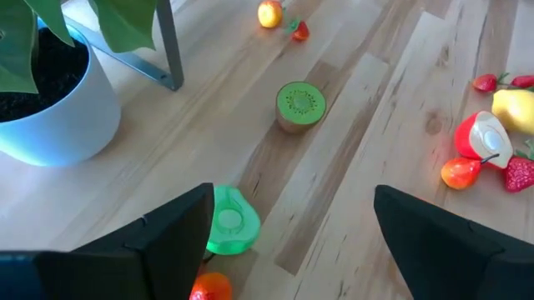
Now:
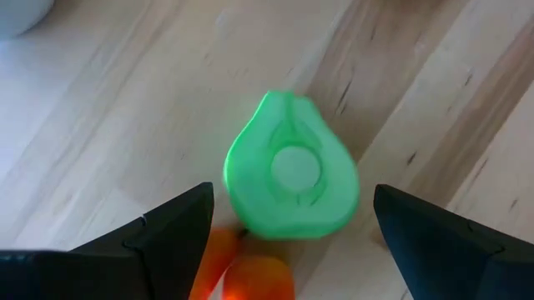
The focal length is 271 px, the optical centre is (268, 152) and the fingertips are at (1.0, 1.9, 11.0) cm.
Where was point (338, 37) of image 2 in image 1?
[252, 160]
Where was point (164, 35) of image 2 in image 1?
[163, 160]
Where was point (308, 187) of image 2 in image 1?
[235, 226]
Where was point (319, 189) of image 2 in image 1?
[240, 227]
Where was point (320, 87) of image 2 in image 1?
[244, 183]
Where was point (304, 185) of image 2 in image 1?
[233, 225]
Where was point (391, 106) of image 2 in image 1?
[279, 192]
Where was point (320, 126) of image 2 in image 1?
[243, 201]
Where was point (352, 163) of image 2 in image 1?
[258, 217]
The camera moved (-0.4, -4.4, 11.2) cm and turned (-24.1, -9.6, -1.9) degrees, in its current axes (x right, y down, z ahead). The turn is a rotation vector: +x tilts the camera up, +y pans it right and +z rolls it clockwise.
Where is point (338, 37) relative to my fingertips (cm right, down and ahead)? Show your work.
Match in image 1: (252, 160)
Lens distortion: small
Corrected for the turn = (252, 160) rotated by (24.1, 9.6, 1.9) degrees = (301, 40)
Disparity in x = 301 - 338 = -37 px
Pixels from centre = 301 - 268 = 33 px
Depth = (focal length * move right - pixels from centre * move ahead) / disparity = (271 * (-0.4) - 33 * 11.2) / (-37) = (-108.4 - 369.6) / (-37) = -478 / (-37) = 12.9 cm
Right of the camera = (x - centre x) * depth / focal length = (338 - 268) * 12.9 / 271 = 3.3 cm
Down from the camera = (y - centre y) * depth / focal length = (37 - 152) * 12.9 / 271 = -5.5 cm
Offset = (right, down, depth) - fingertips = (3.3, -5.5, 12.9) - (1.0, 1.9, 11.0) = (2.3, -7.4, 1.9) cm
Between the fingers? no
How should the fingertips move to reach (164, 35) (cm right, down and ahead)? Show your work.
Match in image 1: (163, 160)
Lens distortion: small
Corrected for the turn = (163, 160) rotated by (24.1, 9.6, 1.9) degrees = (209, 40)
Disparity in x = 209 - 164 = 45 px
Pixels from centre = 209 - 268 = -59 px
Depth = (focal length * move right - pixels from centre * move ahead) / disparity = (271 * (-0.4) - (-59) * 11.2) / 45 = (-108.4 - (-660.8)) / 45 = 552.4 / 45 = 12.3 cm
Right of the camera = (x - centre x) * depth / focal length = (164 - 268) * 12.3 / 271 = -4.7 cm
Down from the camera = (y - centre y) * depth / focal length = (35 - 152) * 12.3 / 271 = -5.3 cm
Offset = (right, down, depth) - fingertips = (-4.7, -5.3, 12.3) - (1.0, 1.9, 11.0) = (-5.7, -7.2, 1.3) cm
Between the fingers? no
